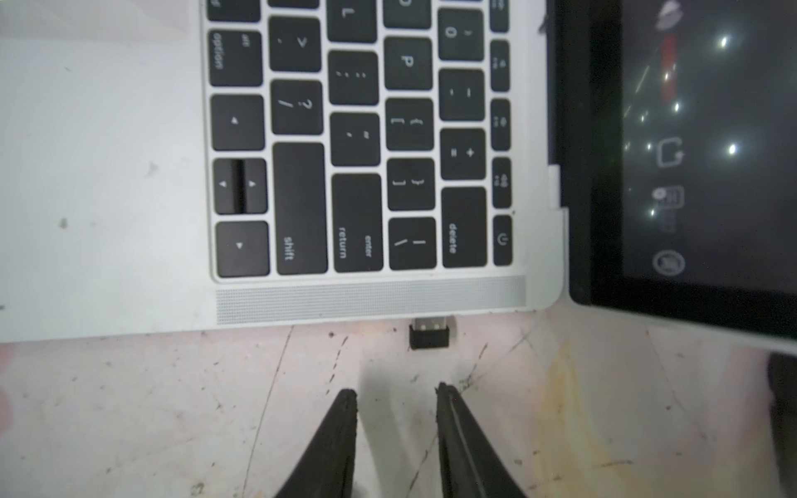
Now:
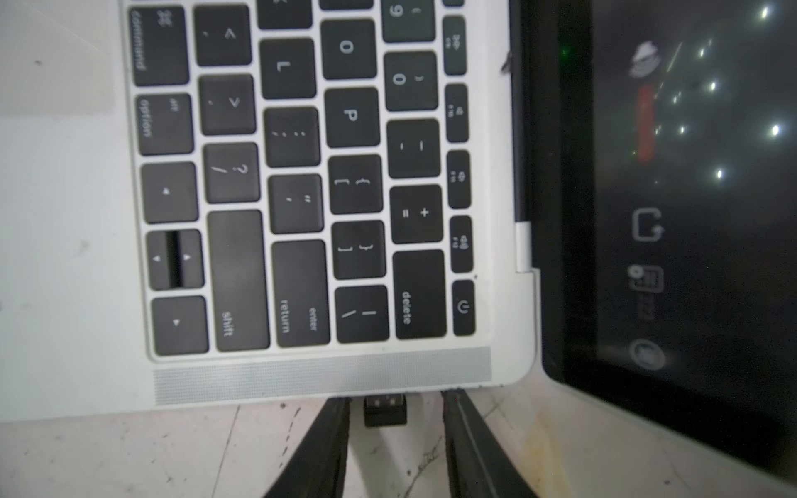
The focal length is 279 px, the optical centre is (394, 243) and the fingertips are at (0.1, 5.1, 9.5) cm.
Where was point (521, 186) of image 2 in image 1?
[554, 134]
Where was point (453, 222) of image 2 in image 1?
[494, 163]
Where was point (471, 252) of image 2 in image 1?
[510, 190]
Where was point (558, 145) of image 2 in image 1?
[587, 96]
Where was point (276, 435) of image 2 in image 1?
[324, 362]
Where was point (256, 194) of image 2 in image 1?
[319, 128]
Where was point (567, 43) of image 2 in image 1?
[598, 5]
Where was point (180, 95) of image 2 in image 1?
[251, 32]
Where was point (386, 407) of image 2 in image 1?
[431, 330]
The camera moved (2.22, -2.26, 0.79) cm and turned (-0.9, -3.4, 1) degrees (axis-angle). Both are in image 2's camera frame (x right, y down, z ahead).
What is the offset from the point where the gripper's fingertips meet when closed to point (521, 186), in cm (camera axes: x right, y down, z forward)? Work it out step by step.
Same point in image 1: (554, 134)
Lens distortion: small
Corrected for the turn = (554, 134) rotated by (0.9, 3.4, -1) degrees = (576, 122)
Parallax in y = 122 - 186 = -64 px
Pixels from centre = 122 - 243 = -121 px
Depth = (focal length * move down - pixels from centre * move ahead) / parallax = (279 * (-2.26) - (-121) * 0.79) / (-64) = (-630.54 - (-95.59)) / (-64) = -534.95 / (-64) = 8.4 cm
Right of the camera = (x - centre x) * depth / focal length = (521 - 394) * 8.4 / 279 = 3.8 cm
Down from the camera = (y - centre y) * depth / focal length = (186 - 243) * 8.4 / 279 = -1.7 cm
Offset = (right, down, depth) - fingertips = (3.8, -1.7, 8.4) - (0.1, 5.1, 9.5) = (3.7, -6.8, -1.1) cm
Is that point where the fingertips would close? no
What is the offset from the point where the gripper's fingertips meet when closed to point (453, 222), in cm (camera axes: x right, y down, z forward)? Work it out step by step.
Same point in image 1: (494, 163)
Lens distortion: small
Corrected for the turn = (494, 163) rotated by (0.9, 3.4, -1) degrees = (512, 154)
Parallax in y = 154 - 222 = -68 px
Pixels from centre = 154 - 243 = -89 px
Depth = (focal length * move down - pixels from centre * move ahead) / parallax = (279 * (-2.26) - (-89) * 0.79) / (-68) = (-630.54 - (-70.31)) / (-68) = -560.23 / (-68) = 8.2 cm
Right of the camera = (x - centre x) * depth / focal length = (453 - 394) * 8.2 / 279 = 1.7 cm
Down from the camera = (y - centre y) * depth / focal length = (222 - 243) * 8.2 / 279 = -0.6 cm
Offset = (right, down, depth) - fingertips = (1.7, -0.6, 8.2) - (0.1, 5.1, 9.5) = (1.6, -5.7, -1.3) cm
Is that point where the fingertips would close? no
